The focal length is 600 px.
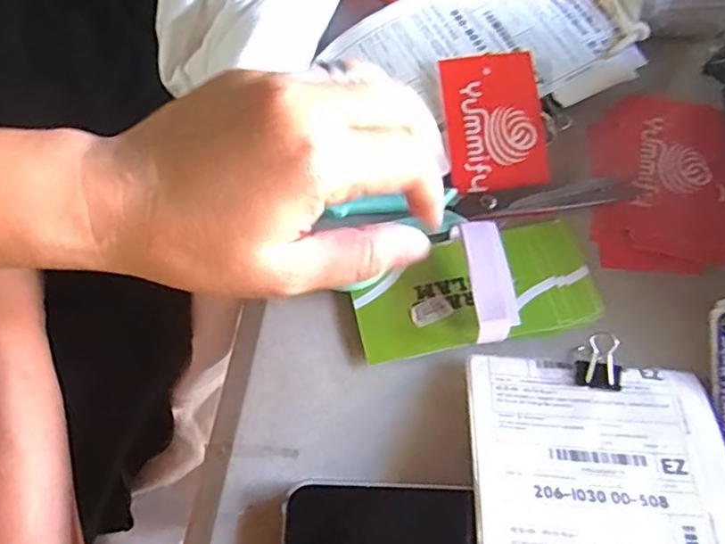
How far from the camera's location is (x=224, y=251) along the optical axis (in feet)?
0.683

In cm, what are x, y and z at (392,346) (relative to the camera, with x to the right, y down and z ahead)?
(1.3, 3.3, 27.0)

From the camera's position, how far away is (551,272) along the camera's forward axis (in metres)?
0.288

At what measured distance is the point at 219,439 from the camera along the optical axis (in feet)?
0.837

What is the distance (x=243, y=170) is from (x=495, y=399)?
141mm

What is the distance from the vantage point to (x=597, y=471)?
240mm

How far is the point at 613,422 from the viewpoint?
252 mm

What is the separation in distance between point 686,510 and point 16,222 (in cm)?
26.5

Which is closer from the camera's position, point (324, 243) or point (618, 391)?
point (324, 243)

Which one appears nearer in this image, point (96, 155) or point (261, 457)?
point (96, 155)

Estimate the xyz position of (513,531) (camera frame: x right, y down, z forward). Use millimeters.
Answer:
(56, 96, 224)

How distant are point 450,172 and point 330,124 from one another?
11.5 cm

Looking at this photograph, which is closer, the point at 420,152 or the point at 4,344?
the point at 420,152

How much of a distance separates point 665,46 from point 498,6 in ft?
0.338

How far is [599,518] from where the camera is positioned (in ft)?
0.751

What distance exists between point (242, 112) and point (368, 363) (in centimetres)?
12.3

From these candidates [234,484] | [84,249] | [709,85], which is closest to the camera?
[84,249]

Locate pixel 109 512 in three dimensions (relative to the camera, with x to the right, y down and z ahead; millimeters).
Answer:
(-129, 122, 301)

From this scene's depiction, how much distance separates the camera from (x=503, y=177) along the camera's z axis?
30.9 cm

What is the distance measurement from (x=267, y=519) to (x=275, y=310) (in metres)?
0.090

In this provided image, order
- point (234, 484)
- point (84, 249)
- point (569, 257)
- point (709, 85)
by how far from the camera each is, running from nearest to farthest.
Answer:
point (84, 249) → point (234, 484) → point (569, 257) → point (709, 85)

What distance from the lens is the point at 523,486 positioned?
0.234 m

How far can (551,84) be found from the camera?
32.3 centimetres
